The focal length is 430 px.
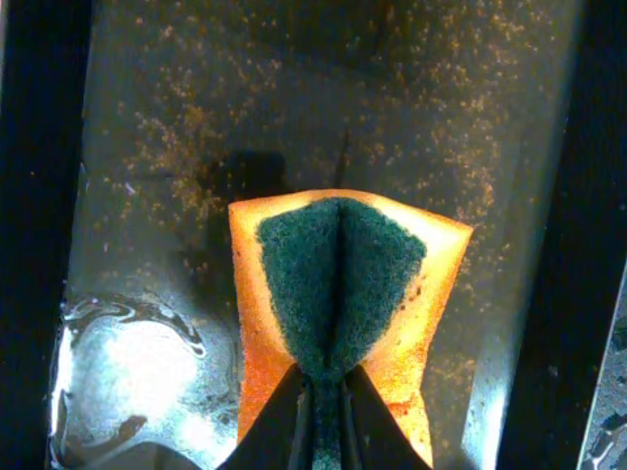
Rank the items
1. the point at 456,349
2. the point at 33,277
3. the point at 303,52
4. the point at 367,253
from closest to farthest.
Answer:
the point at 367,253 < the point at 33,277 < the point at 303,52 < the point at 456,349

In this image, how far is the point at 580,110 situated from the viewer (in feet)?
0.517

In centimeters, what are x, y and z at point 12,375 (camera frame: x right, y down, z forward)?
(-8.6, 4.0, 12.2)

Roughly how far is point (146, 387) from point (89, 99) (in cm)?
10.0

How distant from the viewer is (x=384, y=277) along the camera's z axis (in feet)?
0.299

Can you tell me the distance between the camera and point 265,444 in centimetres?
6.0

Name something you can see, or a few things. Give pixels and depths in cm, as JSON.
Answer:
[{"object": "folded sponge", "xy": [341, 287], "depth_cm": 9.3}, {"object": "small tray", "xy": [34, 196], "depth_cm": 12.0}]

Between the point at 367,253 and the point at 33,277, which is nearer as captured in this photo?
the point at 367,253

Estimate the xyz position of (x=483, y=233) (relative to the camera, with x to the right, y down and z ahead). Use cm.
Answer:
(6.7, -0.1, 16.5)

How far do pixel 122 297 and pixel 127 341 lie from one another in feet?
0.052

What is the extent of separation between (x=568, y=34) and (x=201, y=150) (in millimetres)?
146

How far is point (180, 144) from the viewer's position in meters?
0.144

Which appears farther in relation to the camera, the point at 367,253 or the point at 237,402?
the point at 237,402

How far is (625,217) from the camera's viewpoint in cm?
13.5

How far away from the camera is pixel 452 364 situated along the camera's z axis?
0.171 metres

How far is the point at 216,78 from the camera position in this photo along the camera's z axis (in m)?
0.143

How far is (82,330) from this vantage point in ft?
0.477

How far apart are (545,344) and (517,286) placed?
0.94 inches
